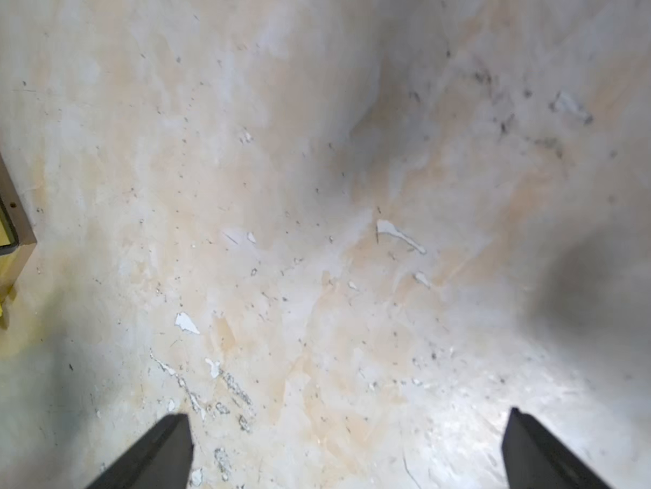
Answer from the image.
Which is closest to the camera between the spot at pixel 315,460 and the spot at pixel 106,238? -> It's the spot at pixel 315,460.
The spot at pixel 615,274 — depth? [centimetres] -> About 10.0cm from the camera.
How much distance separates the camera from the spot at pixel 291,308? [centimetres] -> Roughly 17.0cm.
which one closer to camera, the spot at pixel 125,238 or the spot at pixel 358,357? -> The spot at pixel 358,357, it seems.
